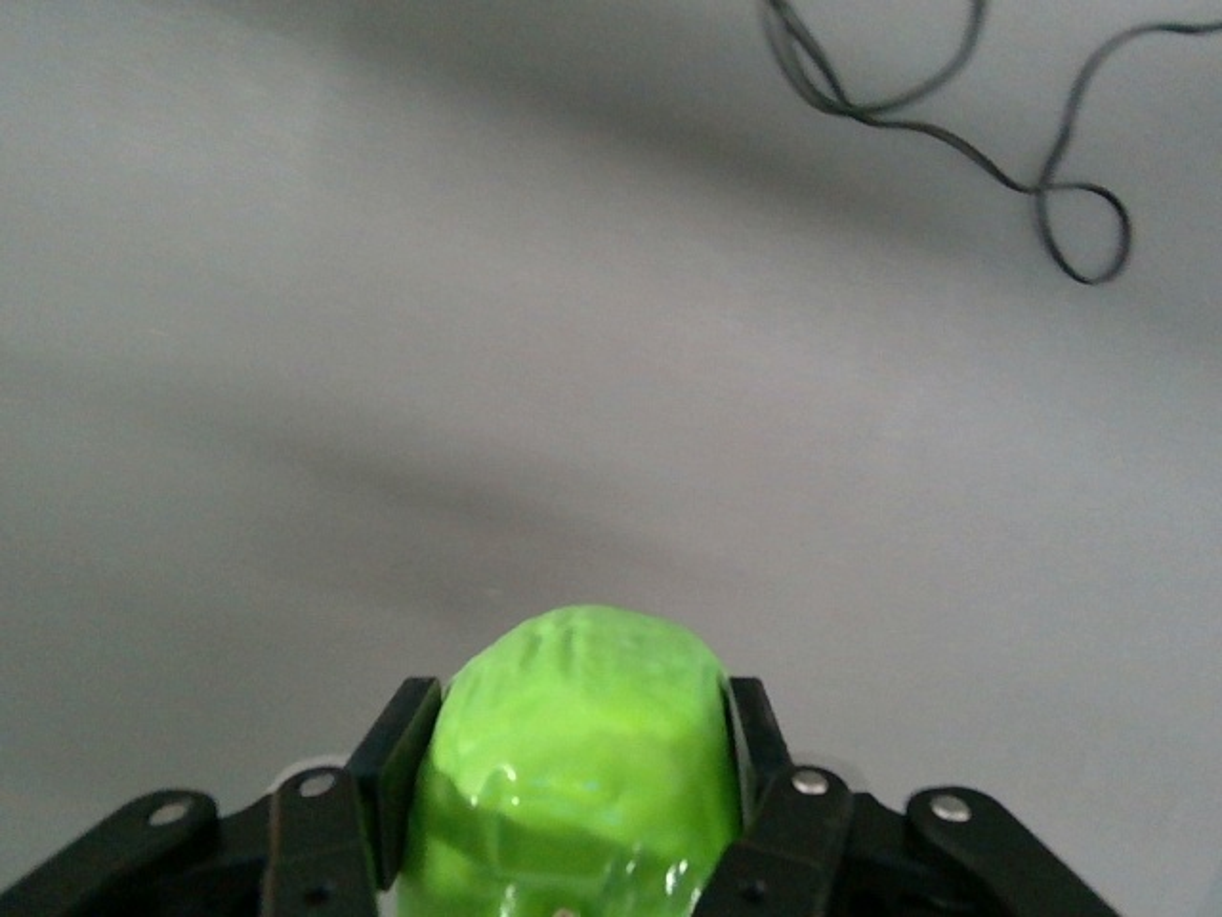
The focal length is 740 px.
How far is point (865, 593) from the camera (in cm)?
50.8
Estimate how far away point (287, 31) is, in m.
0.466
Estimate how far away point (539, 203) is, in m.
0.476
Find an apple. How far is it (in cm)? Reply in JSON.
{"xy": [573, 738], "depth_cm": 11.0}
